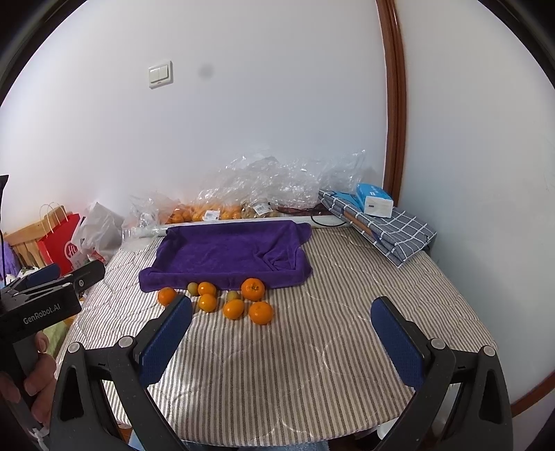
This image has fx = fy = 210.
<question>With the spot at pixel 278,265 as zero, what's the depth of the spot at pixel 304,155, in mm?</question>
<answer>232</answer>
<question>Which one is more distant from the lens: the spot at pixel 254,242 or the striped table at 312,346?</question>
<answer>spot at pixel 254,242</answer>
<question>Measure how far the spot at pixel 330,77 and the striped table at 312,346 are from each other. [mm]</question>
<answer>746</answer>
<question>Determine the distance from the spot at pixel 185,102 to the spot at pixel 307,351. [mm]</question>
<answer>746</answer>
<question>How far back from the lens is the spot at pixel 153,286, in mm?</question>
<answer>394</answer>
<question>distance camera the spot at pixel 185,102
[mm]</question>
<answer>541</answer>
